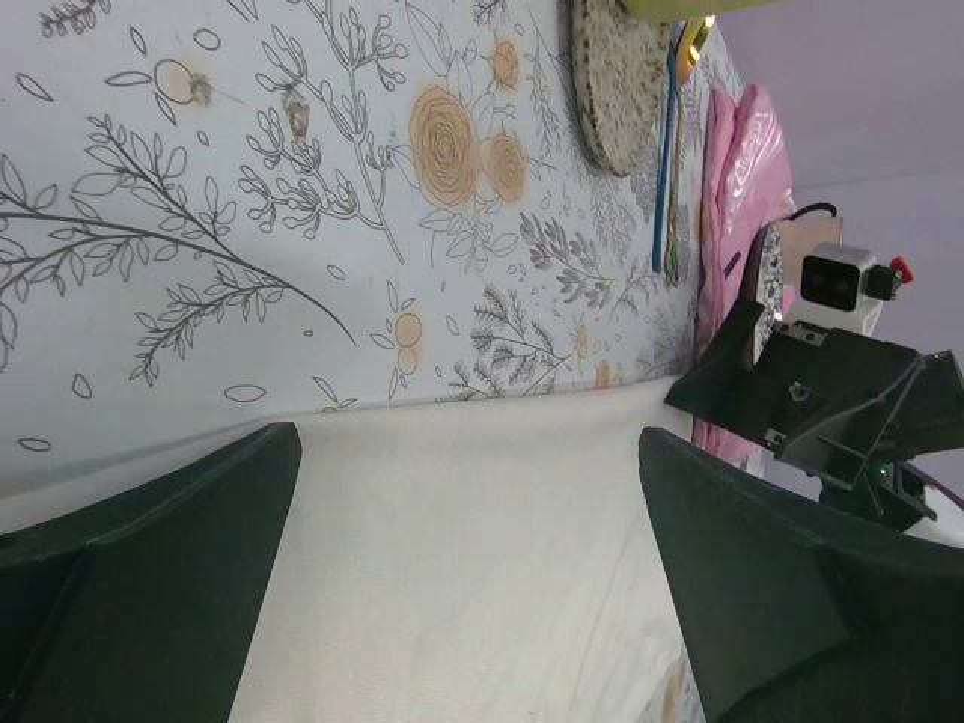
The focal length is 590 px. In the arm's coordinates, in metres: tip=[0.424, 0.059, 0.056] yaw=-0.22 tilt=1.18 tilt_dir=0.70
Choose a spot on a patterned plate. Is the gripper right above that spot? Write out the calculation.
Patterned plate: pixel (621, 48)
Going straight down, the gripper lands at: (347, 423)
Gap right in the image ≈ 0.186 m
Gap up in the image ≈ 0.180 m
Image right, in the arm's axes = (cos(yaw), sin(yaw)) = (cos(-0.22), sin(-0.22)) = (0.976, -0.218)
Image up, in the arm's axes = (-sin(yaw), cos(yaw)) = (0.218, 0.976)
Move = gap right · image right + gap up · image up = 0.186 · (0.976, -0.218) + 0.180 · (0.218, 0.976) = (0.221, 0.135) m
Target = tip + move = (0.424, 0.059) + (0.221, 0.135) = (0.645, 0.194) m
Length of the move = √(0.221² + 0.135²) = 0.259 m
Lined up (within 0.02 m)? 0.259 ≥ 0.02, so no
